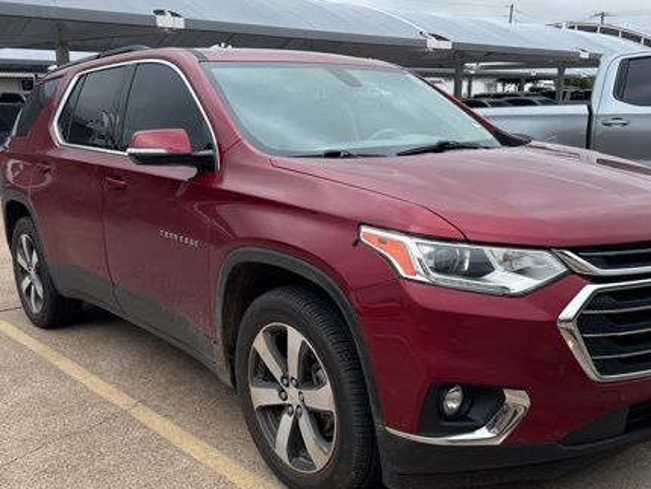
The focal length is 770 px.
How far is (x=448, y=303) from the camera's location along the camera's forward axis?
7.84ft

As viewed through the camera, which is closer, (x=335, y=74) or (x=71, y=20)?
(x=335, y=74)

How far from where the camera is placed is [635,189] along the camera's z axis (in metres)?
2.88

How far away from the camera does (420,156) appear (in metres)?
3.23

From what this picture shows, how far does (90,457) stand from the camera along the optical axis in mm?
3507

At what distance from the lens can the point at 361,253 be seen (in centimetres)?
258

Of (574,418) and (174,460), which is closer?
(574,418)

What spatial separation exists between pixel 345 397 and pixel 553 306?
787 mm

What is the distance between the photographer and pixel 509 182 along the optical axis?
111 inches

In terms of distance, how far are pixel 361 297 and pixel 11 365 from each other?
9.95ft

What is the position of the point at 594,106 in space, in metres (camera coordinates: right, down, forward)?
(2.91, -1.49, 8.26)

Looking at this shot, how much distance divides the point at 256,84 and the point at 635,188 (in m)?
1.81

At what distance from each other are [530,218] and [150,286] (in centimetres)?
212

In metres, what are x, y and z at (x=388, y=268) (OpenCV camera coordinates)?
(0.21, 0.08, 2.50)

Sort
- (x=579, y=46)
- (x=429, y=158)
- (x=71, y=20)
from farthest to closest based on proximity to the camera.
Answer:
(x=579, y=46) > (x=71, y=20) > (x=429, y=158)

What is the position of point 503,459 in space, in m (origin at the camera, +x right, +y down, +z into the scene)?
(0.59, 0.71, 2.49)

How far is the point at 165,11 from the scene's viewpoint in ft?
57.1

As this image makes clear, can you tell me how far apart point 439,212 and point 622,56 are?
22.2ft

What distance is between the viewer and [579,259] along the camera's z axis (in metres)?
2.42

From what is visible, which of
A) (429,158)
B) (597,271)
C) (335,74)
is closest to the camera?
(597,271)

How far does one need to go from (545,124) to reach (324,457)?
21.6 feet

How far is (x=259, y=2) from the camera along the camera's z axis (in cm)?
2031

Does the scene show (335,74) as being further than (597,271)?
Yes
